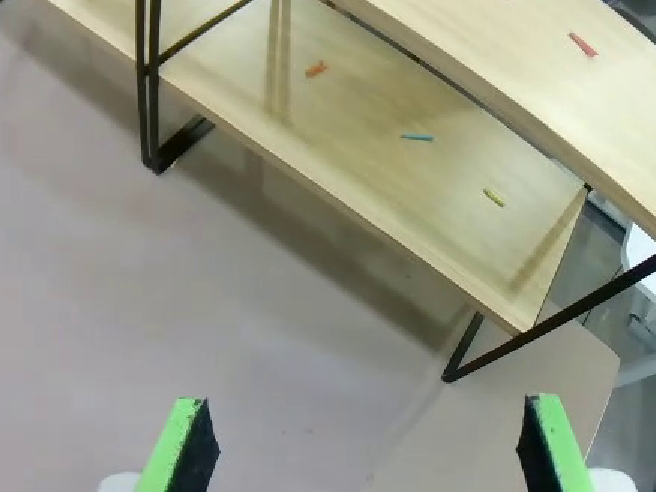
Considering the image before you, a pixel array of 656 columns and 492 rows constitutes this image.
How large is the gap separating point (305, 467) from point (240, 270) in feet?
0.695

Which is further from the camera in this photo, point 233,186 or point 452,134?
point 233,186

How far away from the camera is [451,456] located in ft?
1.735

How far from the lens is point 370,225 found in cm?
44.2

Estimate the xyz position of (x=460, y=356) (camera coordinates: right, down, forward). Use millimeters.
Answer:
(145, 122, 580)

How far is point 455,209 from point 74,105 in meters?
0.466

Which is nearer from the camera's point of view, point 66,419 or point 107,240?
point 66,419

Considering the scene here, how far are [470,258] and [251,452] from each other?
272mm

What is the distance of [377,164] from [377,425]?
0.852ft

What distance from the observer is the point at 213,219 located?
1.916 feet

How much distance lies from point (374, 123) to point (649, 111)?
9.58 inches

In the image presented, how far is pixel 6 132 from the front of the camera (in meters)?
0.567

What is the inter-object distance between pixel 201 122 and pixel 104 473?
1.340 feet

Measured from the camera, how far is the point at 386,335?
0.572 meters

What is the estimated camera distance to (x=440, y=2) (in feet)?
1.008

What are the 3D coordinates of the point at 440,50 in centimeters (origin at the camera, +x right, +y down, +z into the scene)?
(6.2, -11.1, 28.9)

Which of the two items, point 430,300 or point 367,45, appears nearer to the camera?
point 367,45

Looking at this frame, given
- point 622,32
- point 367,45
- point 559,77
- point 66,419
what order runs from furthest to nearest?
point 367,45 > point 66,419 > point 622,32 > point 559,77

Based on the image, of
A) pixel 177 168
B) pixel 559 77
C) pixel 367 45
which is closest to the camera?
pixel 559 77

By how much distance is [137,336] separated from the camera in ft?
1.676

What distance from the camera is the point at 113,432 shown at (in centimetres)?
46.6

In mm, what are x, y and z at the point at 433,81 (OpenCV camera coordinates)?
(106, -169, 533)

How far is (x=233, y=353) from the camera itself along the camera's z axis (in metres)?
0.527
